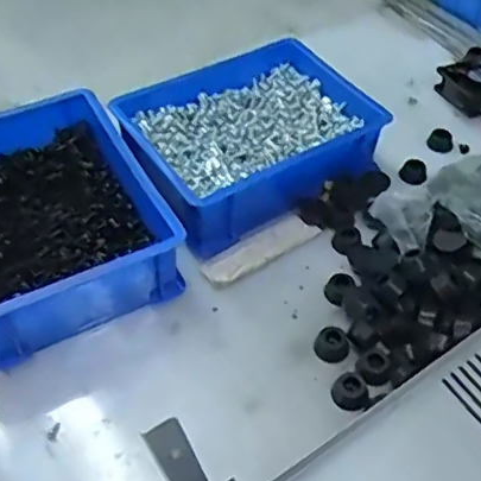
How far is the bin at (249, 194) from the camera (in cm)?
58.0
